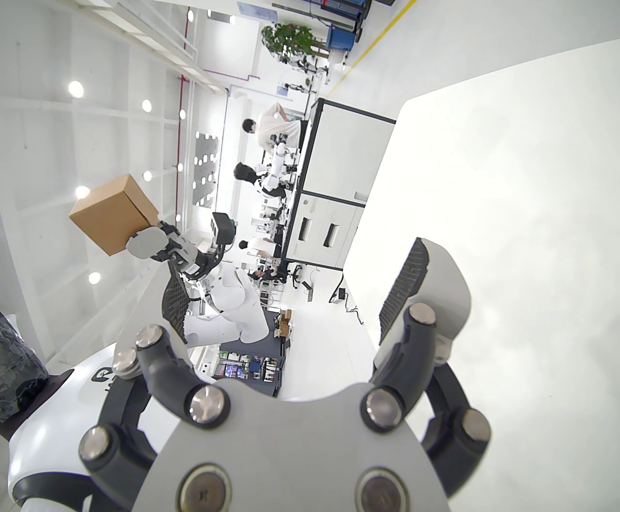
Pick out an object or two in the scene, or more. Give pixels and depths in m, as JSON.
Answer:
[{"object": "carton", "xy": [114, 213], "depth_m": 0.338}]

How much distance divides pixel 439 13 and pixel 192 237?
6537 millimetres

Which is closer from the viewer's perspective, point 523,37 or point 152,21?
point 523,37

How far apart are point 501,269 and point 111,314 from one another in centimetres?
582.6

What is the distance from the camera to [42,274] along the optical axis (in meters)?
3.094

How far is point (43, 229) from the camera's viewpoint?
9.929 ft

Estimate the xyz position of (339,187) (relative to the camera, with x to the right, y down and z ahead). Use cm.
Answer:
(18.9, -26.4, 106.5)

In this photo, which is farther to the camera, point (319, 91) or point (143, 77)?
point (319, 91)

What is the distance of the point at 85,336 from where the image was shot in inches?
153.14

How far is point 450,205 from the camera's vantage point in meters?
0.412

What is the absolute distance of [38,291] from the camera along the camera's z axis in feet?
10.028

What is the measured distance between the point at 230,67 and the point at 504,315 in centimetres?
761.0

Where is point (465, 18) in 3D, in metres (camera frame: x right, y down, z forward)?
(1.099, -1.477, 1.339)

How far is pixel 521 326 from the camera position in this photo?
0.252 meters

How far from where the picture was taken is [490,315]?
0.968 ft

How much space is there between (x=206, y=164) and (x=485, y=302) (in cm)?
703.1

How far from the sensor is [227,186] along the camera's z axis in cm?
655.4

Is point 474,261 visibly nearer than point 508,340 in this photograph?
No
